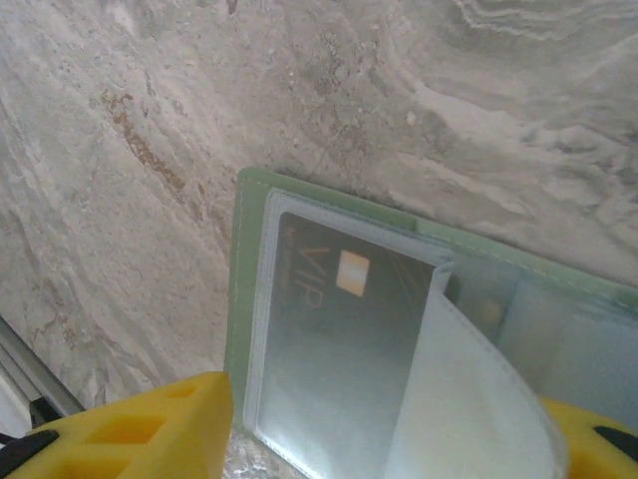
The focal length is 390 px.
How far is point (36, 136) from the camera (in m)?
0.241
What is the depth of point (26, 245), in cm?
29.3
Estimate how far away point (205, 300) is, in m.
0.163
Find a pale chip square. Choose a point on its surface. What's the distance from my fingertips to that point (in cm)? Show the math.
Where the fingertips would meet: at (324, 387), depth ≈ 9.3 cm
Pale chip square: at (353, 264), depth ≈ 11.0 cm
Forward = object depth − fingertip depth = 11.0 − 9.3 = 1.7 cm
Right of the fingertips ≈ 0.8 cm
Down from the fingertips ≈ -2.8 cm
Total distance = √(forward² + right² + down²) = √(1.7² + 0.8² + (-2.8)²) = 3.4 cm
